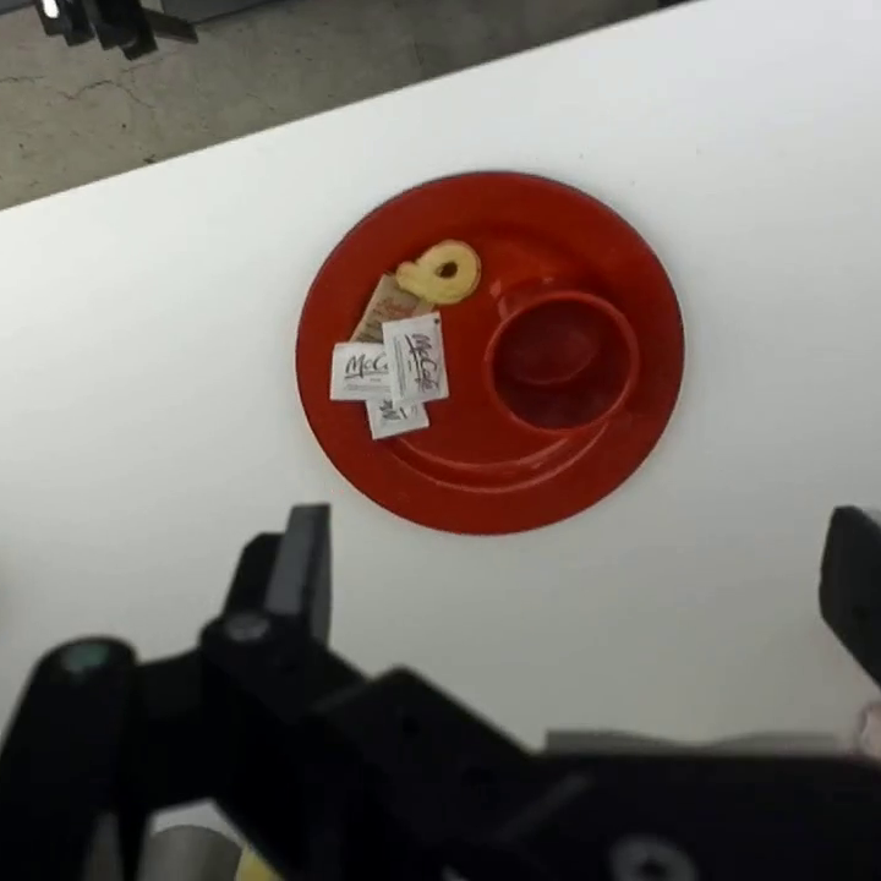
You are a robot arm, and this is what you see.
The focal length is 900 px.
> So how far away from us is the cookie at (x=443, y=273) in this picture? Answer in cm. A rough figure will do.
59
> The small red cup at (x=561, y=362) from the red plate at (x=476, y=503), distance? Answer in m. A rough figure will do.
0.12
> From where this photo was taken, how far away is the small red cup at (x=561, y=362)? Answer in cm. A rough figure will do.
61
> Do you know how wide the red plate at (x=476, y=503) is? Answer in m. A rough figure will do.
0.26
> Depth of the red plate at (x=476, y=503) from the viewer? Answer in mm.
653
